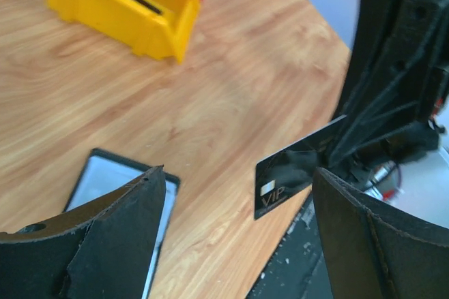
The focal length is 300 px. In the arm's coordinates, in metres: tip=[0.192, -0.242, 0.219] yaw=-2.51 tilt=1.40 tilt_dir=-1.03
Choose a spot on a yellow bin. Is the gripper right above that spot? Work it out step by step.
Yellow bin: pixel (140, 5)
Spot straight below the gripper: (143, 234)
Gap right in the image ≈ -0.059 m
Gap up in the image ≈ 0.228 m
Image right, in the arm's axes = (cos(yaw), sin(yaw)) = (cos(-2.51), sin(-2.51)) = (-0.807, -0.590)
Image up, in the arm's axes = (-sin(yaw), cos(yaw)) = (0.590, -0.807)
Move = gap right × image right + gap up × image up = -0.059 × (-0.807, -0.590) + 0.228 × (0.590, -0.807) = (0.182, -0.149) m
Target = tip + move = (0.192, -0.242) + (0.182, -0.149) = (0.374, -0.391) m
Length of the move = √(0.182² + (-0.149)²) = 0.235 m
Lined up (within 0.02 m)? 0.235 ≥ 0.02, so no
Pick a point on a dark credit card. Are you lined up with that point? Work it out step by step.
Dark credit card: pixel (284, 171)
Spot straight below the gripper: (143, 234)
Gap right in the image ≈ 0.047 m
Gap up in the image ≈ 0.019 m
Image right, in the arm's axes = (cos(yaw), sin(yaw)) = (cos(-2.51), sin(-2.51)) = (-0.807, -0.590)
Image up, in the arm's axes = (-sin(yaw), cos(yaw)) = (0.590, -0.807)
Move = gap right × image right + gap up × image up = 0.047 × (-0.807, -0.590) + 0.019 × (0.590, -0.807) = (-0.027, -0.043) m
Target = tip + move = (0.192, -0.242) + (-0.027, -0.043) = (0.165, -0.285) m
Length of the move = √((-0.027)² + (-0.043)²) = 0.051 m
Lined up (within 0.02 m)? 0.051 ≥ 0.02, so no
